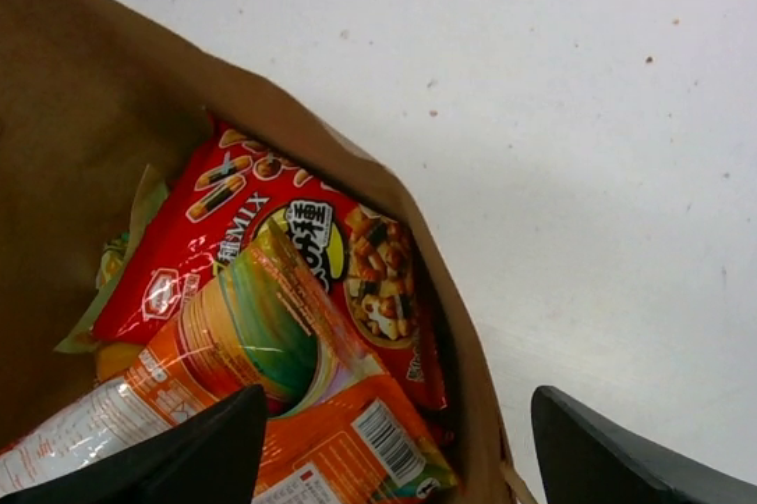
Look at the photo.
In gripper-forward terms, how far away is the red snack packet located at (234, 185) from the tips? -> That'd be 10.1 centimeters.
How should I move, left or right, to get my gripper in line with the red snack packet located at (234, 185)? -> Confirmed: left.
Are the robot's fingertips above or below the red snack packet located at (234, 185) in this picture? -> In the picture, the robot's fingertips are below the red snack packet located at (234, 185).
